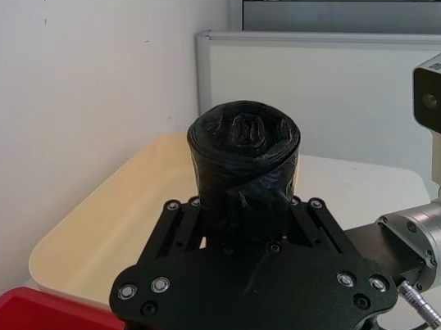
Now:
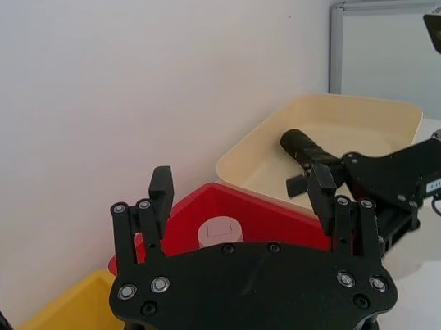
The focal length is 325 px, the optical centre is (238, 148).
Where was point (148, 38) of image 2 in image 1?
out of view
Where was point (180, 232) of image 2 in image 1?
out of view
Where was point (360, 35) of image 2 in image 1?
[228, 66]
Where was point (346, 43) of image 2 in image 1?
[214, 74]
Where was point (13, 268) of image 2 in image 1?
out of view
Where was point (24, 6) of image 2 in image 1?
out of view
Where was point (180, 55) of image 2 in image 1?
out of view
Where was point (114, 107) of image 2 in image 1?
out of view
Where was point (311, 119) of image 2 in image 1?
[179, 163]
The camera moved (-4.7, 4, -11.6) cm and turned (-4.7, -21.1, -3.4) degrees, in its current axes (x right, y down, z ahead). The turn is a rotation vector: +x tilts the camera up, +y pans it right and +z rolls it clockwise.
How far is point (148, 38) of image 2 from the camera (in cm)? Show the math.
Same point in image 1: out of view, so can't triangulate
Depth by eye: about 42.4 cm
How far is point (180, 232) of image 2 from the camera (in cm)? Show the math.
Same point in image 1: out of view, so can't triangulate
Depth by eye: about 42.4 cm
